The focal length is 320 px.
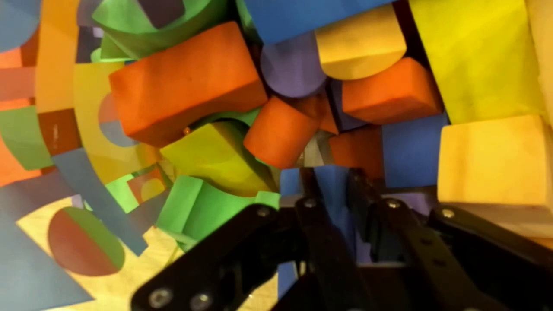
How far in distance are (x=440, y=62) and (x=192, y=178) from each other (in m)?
0.15

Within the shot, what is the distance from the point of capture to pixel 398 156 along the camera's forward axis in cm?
17.8

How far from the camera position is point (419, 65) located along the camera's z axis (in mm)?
149

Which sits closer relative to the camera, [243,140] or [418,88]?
[418,88]

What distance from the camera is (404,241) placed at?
0.10 m

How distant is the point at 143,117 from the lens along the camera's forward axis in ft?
0.54

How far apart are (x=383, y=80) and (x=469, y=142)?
0.05 metres

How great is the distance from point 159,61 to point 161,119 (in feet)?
0.10

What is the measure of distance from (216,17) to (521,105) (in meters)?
0.14

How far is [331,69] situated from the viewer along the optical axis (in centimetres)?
15.0

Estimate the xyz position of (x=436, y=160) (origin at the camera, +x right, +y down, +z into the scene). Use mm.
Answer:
(83, 3, 166)

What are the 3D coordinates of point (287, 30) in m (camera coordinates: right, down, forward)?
(0.005, -0.055, 0.138)

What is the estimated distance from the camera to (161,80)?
163 mm

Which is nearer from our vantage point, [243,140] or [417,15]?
[417,15]

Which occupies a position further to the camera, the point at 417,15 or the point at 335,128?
the point at 335,128

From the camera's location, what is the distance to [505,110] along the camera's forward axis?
132mm

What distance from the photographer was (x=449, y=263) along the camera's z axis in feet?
0.28

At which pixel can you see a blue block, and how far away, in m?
[332,188], 0.153 m
